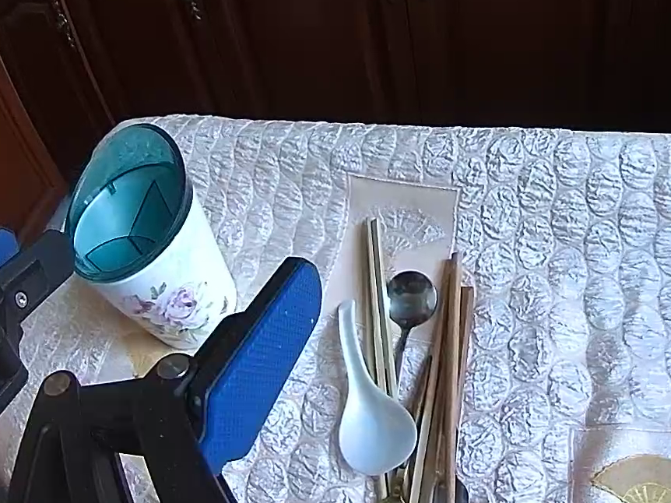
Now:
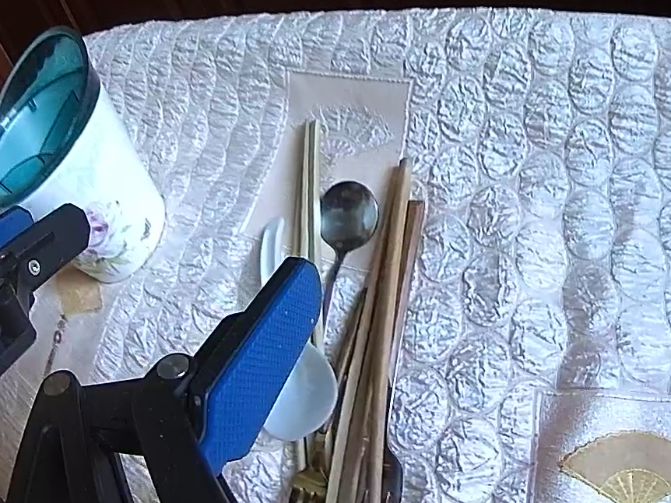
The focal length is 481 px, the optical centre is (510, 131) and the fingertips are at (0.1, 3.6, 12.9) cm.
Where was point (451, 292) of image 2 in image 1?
[499, 357]
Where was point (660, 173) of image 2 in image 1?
[659, 261]
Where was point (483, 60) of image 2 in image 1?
[517, 173]
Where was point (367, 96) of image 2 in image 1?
[421, 200]
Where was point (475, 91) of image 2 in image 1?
[511, 198]
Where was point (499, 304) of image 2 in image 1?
[538, 364]
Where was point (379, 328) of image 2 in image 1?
[445, 386]
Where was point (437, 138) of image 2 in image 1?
[481, 237]
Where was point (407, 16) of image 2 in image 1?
[452, 134]
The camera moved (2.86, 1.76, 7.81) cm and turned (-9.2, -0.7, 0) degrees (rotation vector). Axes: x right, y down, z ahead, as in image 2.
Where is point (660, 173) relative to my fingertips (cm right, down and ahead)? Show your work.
Same point in image 1: (659, 261)
Lens distortion: small
Without the rotation = (659, 261) rotated by (9.2, 0.7, 0) degrees = (661, 181)
Parallax in y = 181 - 173 = 8 px, too small to triangulate
Depth by eye ≈ 28.6 cm
Right of the camera ≈ 9.3 cm
Down from the camera ≈ 2.5 cm
From the fingertips = (right, down, depth) - fingertips = (9.3, 2.5, 28.6) - (0.1, 3.6, 12.9) = (9.2, -1.1, 15.7) cm
If I closed now, would that point be between the fingertips? no
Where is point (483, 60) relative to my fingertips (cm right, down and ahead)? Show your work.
Same point in image 1: (517, 173)
Lens distortion: small
Without the rotation = (517, 173) rotated by (9.2, 0.7, 0) degrees = (523, 96)
Parallax in x = 523 - 483 = 40 px
Pixels from centre = 523 - 510 = 13 px
Depth = (focal length · move right - pixels from centre · move ahead) / parallax = (481 · 2.86 - 13 · 7.81) / 40 = (1375.66 - 101.53) / 40 = 1274.13 / 40 = 31.9 cm
Right of the camera = (x - centre x) · depth / focal length = (483 - 510) · 31.9 / 481 = -1.8 cm
Down from the camera = (y - centre y) · depth / focal length = (60 - 131) · 31.9 / 481 = -4.7 cm
From the fingertips = (right, down, depth) - fingertips = (-1.8, -4.7, 31.9) - (0.1, 3.6, 12.9) = (-1.9, -8.3, 19.0) cm
If I closed now, would that point be between the fingertips? no
